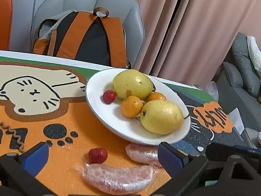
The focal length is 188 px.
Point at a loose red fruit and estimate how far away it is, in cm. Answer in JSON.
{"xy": [97, 155], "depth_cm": 24.6}
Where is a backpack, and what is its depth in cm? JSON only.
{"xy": [85, 36], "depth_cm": 67.3}
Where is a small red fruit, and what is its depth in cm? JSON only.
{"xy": [109, 96], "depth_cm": 35.1}
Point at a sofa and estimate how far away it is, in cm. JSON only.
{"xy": [242, 83], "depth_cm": 162.4}
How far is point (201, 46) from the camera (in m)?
1.621
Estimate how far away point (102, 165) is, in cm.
24.7
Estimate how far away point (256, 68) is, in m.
1.509
